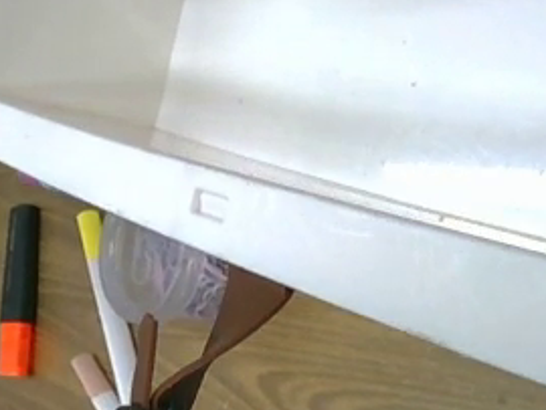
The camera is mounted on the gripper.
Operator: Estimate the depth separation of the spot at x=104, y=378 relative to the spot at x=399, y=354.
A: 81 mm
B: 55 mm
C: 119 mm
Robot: C: 119 mm
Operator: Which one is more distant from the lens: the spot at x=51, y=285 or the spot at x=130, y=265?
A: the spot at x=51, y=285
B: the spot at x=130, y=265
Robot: A: the spot at x=51, y=285
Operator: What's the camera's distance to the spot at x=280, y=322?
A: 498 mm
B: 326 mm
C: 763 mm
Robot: B: 326 mm
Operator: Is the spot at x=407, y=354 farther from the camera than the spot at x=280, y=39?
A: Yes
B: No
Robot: A: Yes
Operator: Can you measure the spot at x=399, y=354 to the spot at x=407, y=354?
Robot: 4 mm
